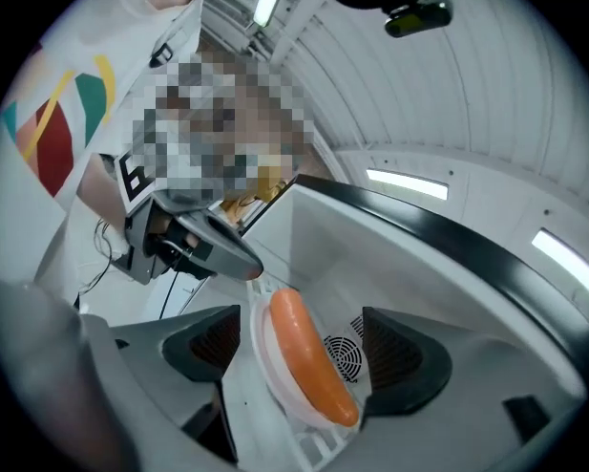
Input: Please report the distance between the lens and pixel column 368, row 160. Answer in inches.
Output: About 84.2 in
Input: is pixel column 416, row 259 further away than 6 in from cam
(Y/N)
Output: N
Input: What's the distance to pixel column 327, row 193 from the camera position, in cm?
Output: About 15.2 cm
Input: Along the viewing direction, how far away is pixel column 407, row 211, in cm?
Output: About 7.9 cm
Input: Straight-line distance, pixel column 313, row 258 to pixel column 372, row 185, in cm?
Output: About 306.8 cm
